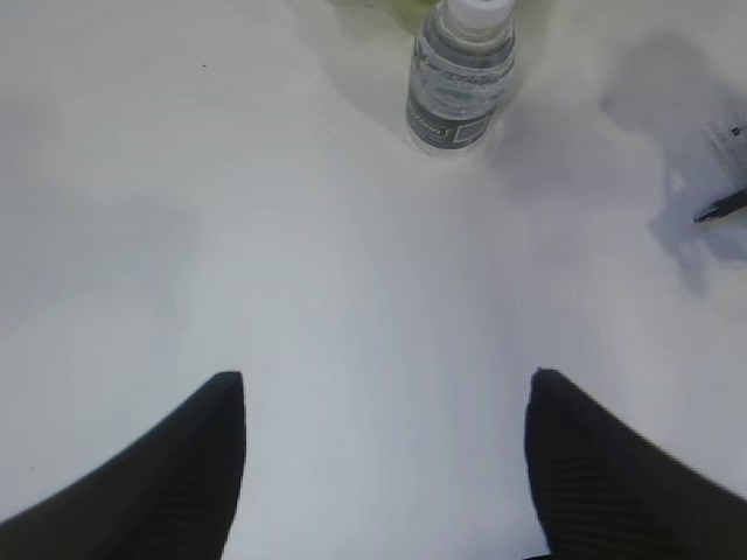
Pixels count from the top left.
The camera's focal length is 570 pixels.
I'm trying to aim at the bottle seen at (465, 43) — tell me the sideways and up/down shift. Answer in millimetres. Right 42 mm, then up 71 mm.
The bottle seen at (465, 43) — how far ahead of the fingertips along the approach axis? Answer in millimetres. 210 mm.
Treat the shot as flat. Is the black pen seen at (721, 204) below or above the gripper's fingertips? Above.
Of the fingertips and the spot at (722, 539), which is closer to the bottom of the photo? The spot at (722, 539).
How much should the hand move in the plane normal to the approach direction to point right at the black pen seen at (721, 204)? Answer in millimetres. Right 245 mm, then down 38 mm.
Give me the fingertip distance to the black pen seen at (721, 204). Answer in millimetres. 392 mm.
